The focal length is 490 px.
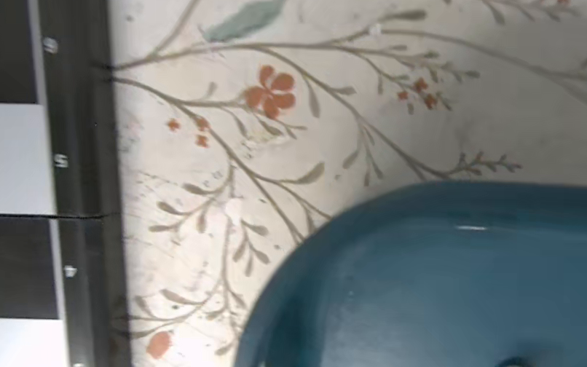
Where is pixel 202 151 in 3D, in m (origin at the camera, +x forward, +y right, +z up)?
(0.171, -0.030, 0.009)

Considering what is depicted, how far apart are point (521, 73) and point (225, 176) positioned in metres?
0.103

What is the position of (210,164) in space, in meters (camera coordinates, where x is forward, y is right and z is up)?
(0.171, -0.027, 0.005)

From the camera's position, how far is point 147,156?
17.3 cm

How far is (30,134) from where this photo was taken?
16.0 centimetres

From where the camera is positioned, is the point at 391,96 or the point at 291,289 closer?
the point at 291,289

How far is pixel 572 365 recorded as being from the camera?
0.160 m

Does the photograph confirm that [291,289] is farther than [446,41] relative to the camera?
No

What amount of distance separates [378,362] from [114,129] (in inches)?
4.62

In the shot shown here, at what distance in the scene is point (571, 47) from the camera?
155mm

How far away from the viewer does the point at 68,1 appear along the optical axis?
0.509 feet

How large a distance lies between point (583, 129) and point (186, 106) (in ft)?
0.431

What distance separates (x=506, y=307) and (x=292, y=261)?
0.096m

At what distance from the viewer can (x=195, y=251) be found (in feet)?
0.572

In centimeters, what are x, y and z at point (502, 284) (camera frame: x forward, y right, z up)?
(16.0, 7.2, -3.3)

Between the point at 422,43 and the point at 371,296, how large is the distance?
0.262ft

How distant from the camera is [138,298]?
0.585 ft

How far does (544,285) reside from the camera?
15.9 cm

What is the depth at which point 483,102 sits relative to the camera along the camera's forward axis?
0.160 m

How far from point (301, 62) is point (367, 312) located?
0.268 ft

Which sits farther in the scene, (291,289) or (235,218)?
(235,218)
